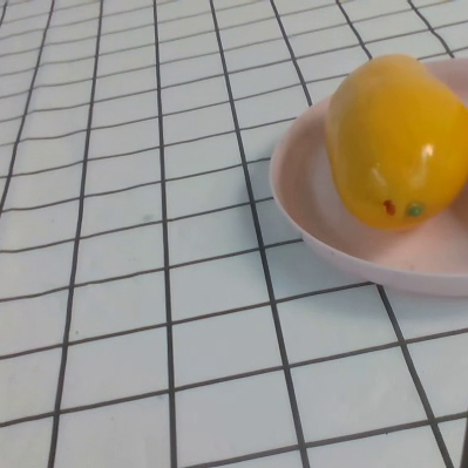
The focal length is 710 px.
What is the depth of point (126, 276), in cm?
37.3
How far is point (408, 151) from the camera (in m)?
0.300
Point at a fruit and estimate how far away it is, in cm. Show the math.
Location: (401, 143)
Opposite edges: (341, 197), (448, 89)
Apparent size = √((448 − 341)² + (197 − 89)²) = 152 px
Real size ≈ 6.8 cm
Depth = focal length × real size / apparent size = 710 × 6.8 / 152 = 31.8 cm
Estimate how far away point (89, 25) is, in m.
0.665
